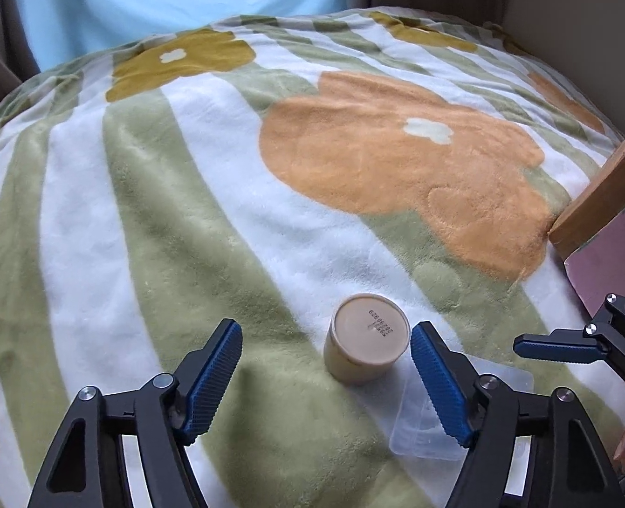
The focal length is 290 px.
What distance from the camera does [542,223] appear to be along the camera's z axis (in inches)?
7.07

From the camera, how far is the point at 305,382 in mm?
119

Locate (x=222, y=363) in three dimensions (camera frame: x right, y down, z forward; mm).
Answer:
(-33, 39, 94)

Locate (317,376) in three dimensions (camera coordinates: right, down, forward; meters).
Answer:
(0.002, 0.055, 0.121)

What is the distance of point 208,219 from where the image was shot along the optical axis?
0.542 feet

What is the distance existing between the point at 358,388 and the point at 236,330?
0.195ft

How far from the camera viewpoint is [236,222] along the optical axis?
16.8cm

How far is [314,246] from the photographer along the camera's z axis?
0.163 metres

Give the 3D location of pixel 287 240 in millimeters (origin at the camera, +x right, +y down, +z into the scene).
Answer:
(-14, -8, 164)

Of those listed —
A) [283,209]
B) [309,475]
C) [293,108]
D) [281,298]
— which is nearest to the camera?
[309,475]

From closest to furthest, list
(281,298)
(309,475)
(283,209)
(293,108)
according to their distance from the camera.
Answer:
(309,475) < (281,298) < (283,209) < (293,108)

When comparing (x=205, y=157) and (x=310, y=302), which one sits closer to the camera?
(x=310, y=302)

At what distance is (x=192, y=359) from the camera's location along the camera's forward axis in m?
0.087

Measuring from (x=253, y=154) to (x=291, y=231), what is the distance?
0.254 ft

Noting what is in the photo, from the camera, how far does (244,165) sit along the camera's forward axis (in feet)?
0.646

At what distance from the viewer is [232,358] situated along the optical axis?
0.106m

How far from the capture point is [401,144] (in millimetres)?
213

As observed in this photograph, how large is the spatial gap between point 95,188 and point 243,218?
124 mm

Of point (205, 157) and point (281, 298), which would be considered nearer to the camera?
point (281, 298)

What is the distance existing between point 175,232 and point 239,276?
0.166 feet

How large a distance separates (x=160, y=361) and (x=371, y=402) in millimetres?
102

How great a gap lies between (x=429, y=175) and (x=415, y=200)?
30 millimetres
